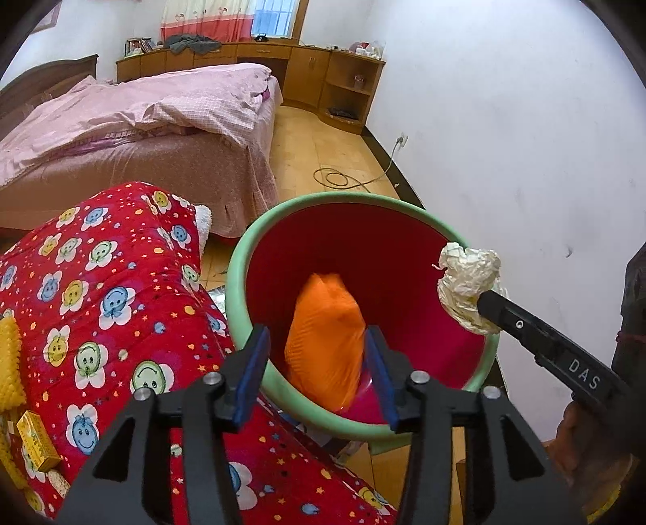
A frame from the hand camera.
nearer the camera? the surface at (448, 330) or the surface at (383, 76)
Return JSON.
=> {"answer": "surface at (448, 330)"}
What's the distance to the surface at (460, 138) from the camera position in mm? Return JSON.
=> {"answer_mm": 935}
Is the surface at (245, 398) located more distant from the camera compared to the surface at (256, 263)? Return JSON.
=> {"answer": false}
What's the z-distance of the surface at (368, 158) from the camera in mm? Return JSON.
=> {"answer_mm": 1821}
